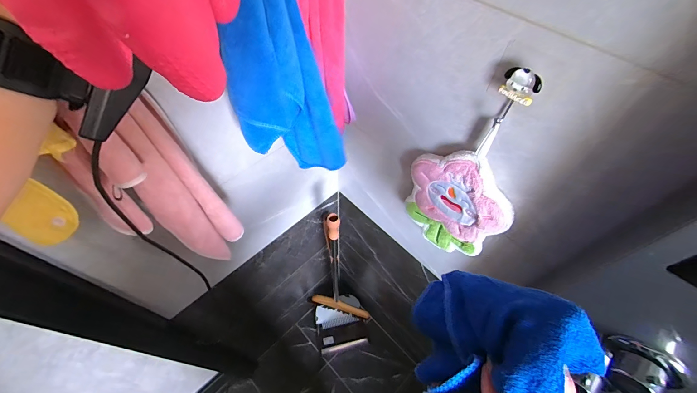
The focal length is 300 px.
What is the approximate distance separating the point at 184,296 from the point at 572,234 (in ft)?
2.580

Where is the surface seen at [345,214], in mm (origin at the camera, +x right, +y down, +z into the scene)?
(-12, 63, 1061)

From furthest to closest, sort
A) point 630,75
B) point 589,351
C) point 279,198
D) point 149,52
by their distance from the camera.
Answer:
point 279,198 > point 630,75 > point 589,351 > point 149,52

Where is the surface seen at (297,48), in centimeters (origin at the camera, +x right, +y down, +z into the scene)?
(-6.2, -17.7, 36.1)

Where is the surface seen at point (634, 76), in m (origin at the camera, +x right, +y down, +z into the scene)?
(0.256, -0.107, 0.269)

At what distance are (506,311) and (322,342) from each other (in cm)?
137.8

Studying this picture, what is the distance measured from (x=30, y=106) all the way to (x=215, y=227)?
29.3 cm

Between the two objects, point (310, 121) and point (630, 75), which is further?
point (310, 121)

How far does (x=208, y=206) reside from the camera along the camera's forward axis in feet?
1.416

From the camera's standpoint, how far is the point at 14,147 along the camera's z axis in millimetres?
187

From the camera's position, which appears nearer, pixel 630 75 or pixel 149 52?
pixel 149 52

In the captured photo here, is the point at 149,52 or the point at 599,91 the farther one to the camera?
the point at 599,91

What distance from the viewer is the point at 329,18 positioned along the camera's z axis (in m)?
0.420

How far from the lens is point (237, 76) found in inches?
13.72

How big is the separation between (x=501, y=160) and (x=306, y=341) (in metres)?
1.340

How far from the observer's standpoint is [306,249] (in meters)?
1.031

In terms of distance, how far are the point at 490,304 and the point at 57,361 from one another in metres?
2.052

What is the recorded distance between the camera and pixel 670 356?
326 millimetres

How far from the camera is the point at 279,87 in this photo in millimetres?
372

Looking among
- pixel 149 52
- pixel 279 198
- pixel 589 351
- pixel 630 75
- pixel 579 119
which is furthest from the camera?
pixel 279 198

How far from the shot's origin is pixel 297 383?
4.733 ft

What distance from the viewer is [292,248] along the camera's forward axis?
0.950 metres

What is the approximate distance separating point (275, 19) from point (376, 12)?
0.602 feet
